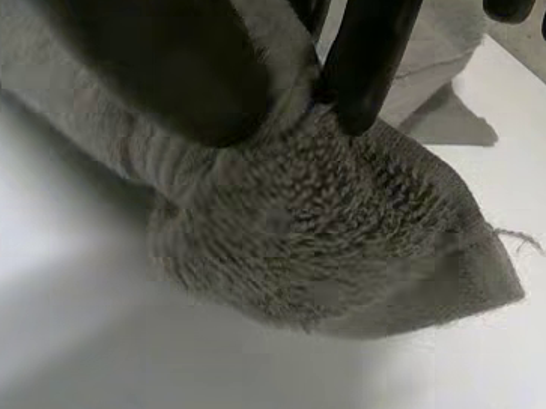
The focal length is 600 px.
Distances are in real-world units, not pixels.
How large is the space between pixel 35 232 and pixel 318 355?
0.400ft

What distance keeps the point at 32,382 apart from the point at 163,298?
5.5cm

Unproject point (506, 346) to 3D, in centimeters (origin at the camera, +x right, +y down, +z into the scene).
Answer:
(12.1, 7.4, 30.0)

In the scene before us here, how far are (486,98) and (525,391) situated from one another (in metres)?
0.294

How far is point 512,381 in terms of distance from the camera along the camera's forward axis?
0.286 meters

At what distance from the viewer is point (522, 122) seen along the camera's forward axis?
1.659 feet

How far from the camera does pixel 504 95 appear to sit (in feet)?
1.737

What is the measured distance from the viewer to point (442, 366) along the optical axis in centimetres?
27.4

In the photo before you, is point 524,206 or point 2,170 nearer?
point 2,170

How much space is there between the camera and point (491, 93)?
0.518 metres

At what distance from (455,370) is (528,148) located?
26.8 cm

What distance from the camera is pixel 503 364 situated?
291 mm

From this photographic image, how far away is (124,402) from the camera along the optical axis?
0.209 metres

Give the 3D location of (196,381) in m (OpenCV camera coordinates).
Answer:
(-0.027, 0.064, 0.223)

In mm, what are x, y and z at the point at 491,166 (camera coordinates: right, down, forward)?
(160, -28, 420)

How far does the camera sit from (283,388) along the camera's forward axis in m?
0.234

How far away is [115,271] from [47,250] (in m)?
0.026

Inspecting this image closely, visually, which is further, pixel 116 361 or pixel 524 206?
pixel 524 206

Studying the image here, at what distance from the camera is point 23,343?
208 millimetres

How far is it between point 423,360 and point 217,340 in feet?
0.326
